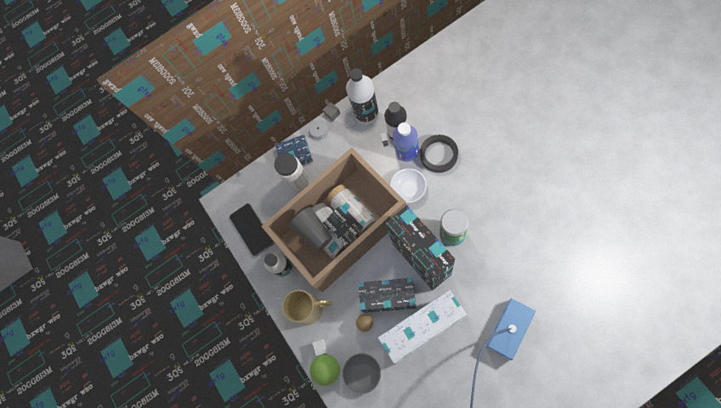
I'm checking: the box near (296, 149) further than 10 feet from the camera? Answer yes or no.

no

Pixel (532, 285) is less than 1.8 feet from camera, true? Answer yes or no.

no

Compute the depth of the jar near (351, 206) in camera coordinates. (in feet)

4.3 feet

How far is the gear near (319, 129) from me, looking through this camera, in feet?

4.7 feet

